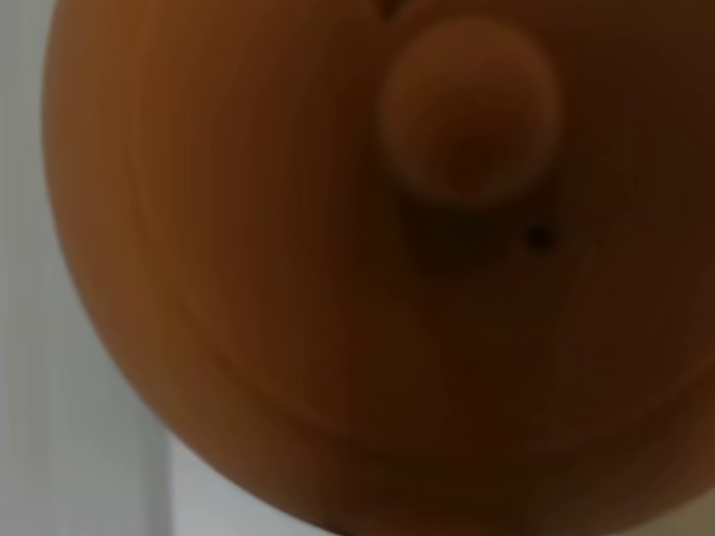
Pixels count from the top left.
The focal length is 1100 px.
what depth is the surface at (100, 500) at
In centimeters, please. 34.0 centimeters
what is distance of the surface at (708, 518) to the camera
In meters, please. 0.224 meters
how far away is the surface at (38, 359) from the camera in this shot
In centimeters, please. 32.9 centimeters
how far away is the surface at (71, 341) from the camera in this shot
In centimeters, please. 33.1 centimeters
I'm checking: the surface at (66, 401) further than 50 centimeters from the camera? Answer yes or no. no
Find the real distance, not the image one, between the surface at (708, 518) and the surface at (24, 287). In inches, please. 8.0 inches
